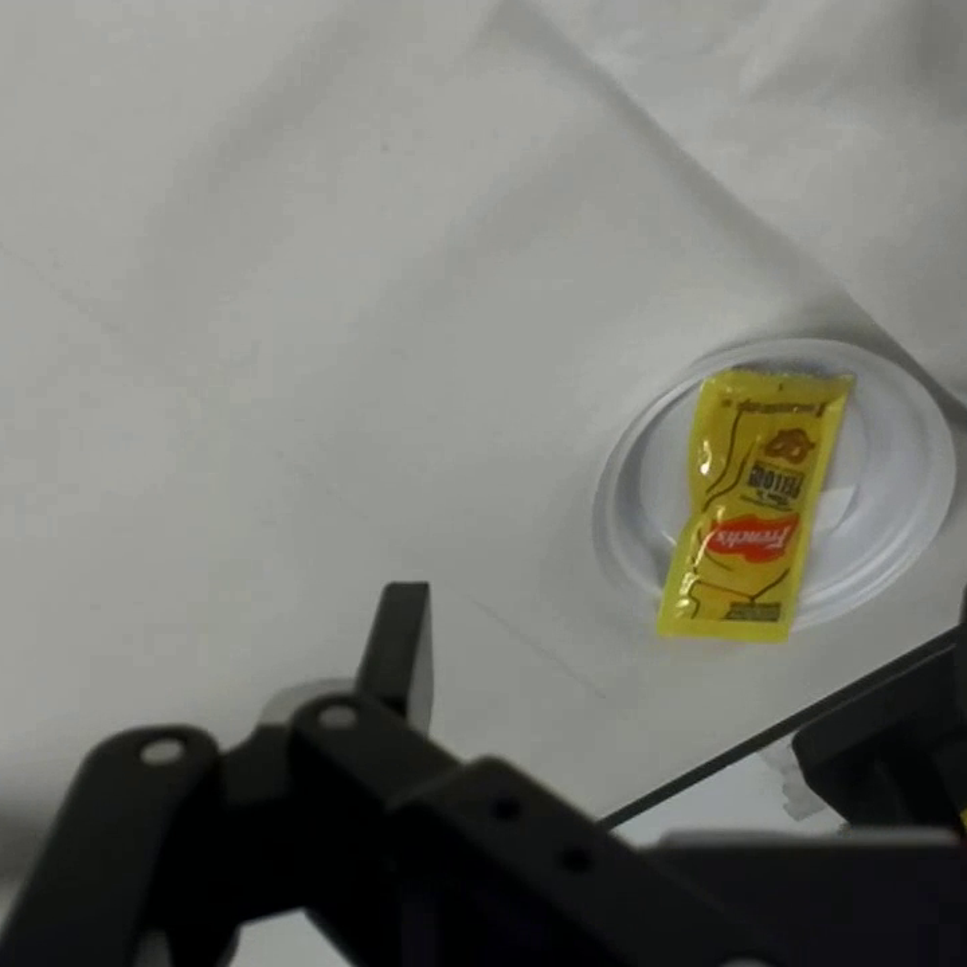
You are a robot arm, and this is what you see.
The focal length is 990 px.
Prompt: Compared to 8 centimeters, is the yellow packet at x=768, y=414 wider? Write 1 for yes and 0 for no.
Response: 0

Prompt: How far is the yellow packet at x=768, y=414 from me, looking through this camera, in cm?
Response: 25 centimeters

